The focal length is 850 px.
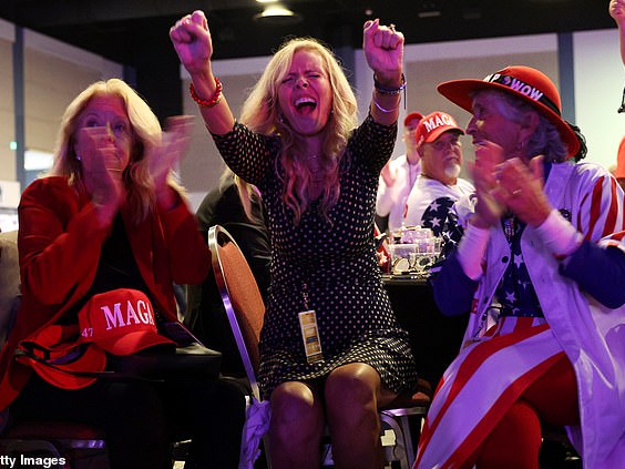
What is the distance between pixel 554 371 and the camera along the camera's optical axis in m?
1.99

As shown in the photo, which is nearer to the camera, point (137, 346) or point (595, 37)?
point (137, 346)

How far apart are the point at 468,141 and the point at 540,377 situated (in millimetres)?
9408

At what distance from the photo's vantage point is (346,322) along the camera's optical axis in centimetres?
230

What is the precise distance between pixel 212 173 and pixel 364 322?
1010 centimetres

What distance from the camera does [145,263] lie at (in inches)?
92.7

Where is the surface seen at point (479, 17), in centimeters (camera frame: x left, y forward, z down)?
(-220, 1122, -287)

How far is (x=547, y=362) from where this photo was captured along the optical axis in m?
1.99

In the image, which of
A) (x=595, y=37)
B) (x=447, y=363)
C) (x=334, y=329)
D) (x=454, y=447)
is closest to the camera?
(x=454, y=447)

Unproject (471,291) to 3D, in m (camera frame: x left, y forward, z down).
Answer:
(-0.40, 2.14, 0.14)

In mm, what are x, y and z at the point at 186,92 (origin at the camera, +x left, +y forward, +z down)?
(1841, 12450, -2076)

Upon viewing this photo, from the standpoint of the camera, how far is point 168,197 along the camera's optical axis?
2478 mm

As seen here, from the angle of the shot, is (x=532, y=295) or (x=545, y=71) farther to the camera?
(x=545, y=71)

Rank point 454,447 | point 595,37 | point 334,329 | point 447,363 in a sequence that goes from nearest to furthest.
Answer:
point 454,447, point 334,329, point 447,363, point 595,37

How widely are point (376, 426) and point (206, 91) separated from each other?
39.2 inches

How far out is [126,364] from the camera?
2154mm

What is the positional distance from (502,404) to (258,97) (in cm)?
120

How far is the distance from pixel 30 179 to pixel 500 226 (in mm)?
10506

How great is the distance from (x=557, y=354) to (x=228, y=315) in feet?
2.85

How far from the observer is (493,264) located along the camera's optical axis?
2118 millimetres

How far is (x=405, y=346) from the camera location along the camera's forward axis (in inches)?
92.0

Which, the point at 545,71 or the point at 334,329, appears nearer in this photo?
the point at 334,329

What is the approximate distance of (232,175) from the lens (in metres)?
3.15
